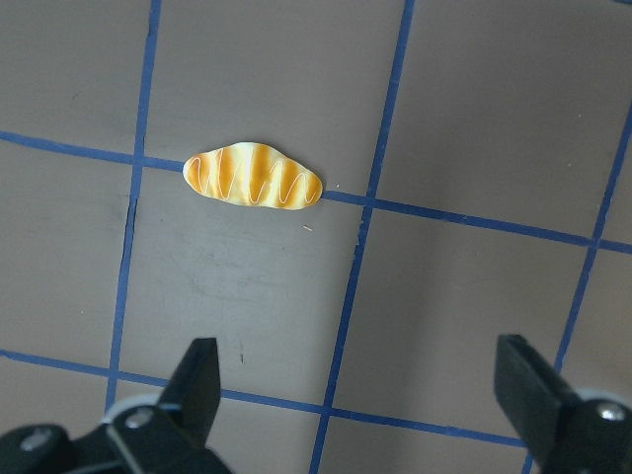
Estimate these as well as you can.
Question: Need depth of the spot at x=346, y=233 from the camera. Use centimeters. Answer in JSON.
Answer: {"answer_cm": 48}

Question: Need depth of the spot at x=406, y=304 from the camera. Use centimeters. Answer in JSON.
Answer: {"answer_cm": 49}

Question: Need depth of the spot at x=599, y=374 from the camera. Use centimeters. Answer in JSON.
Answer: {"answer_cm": 50}

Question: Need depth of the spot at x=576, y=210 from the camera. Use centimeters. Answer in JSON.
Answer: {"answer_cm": 47}

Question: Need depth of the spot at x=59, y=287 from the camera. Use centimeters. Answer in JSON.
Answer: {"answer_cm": 49}

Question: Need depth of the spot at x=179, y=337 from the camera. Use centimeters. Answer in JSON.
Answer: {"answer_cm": 50}

